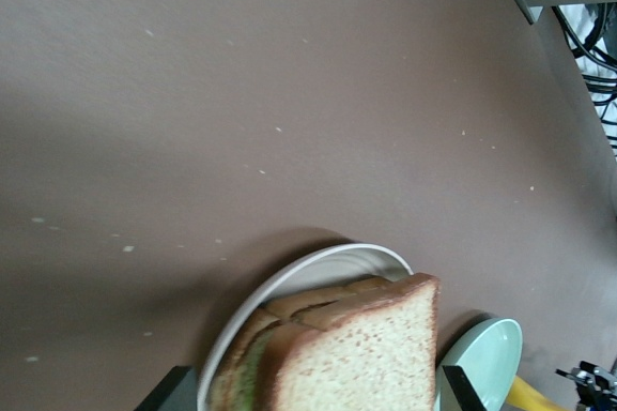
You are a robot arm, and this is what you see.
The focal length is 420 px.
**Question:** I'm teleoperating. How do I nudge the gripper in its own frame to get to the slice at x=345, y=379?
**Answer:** 1.0 centimeters right; 3.6 centimeters down; 6.8 centimeters forward

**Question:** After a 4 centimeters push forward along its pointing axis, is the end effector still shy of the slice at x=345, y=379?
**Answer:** Yep

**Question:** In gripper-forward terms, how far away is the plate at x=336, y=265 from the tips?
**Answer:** 13.1 centimeters

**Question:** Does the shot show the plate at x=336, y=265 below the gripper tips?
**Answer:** Nope

